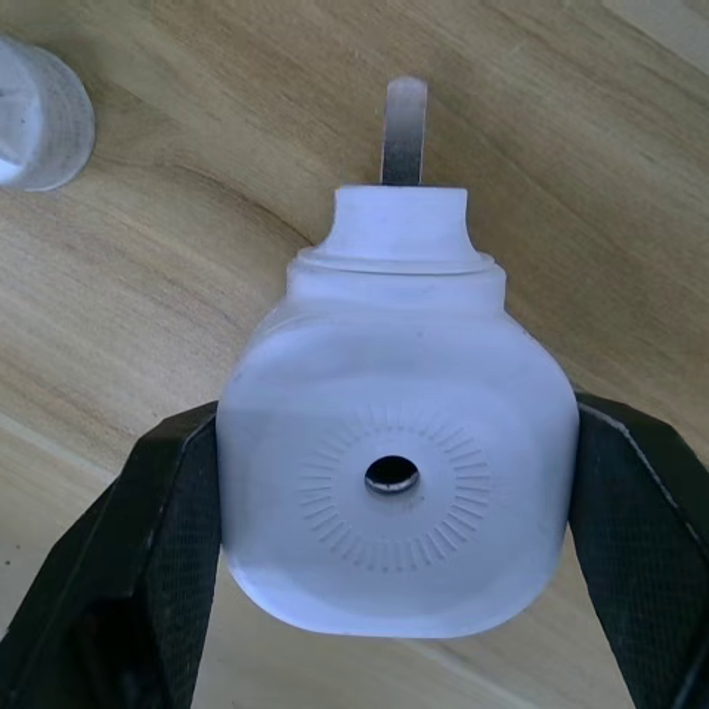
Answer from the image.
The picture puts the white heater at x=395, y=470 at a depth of 9 cm.
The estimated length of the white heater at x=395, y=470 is 10 cm.
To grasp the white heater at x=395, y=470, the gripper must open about 5 cm.
